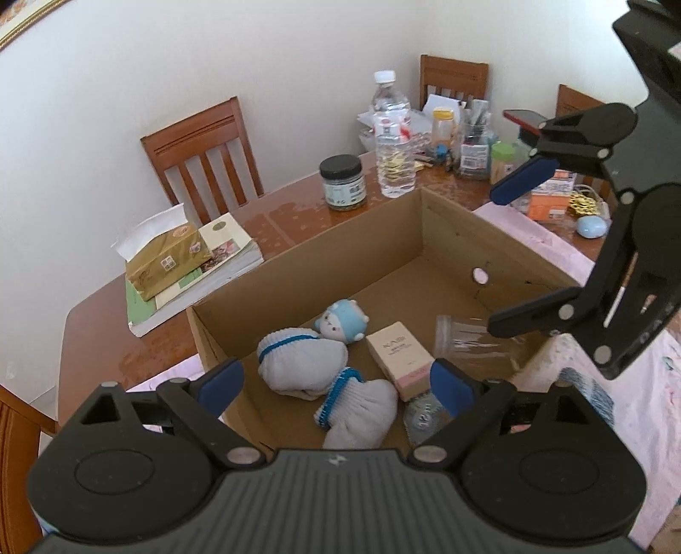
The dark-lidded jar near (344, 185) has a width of 6.8 cm.
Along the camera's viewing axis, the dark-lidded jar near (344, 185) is 49.1 cm out.
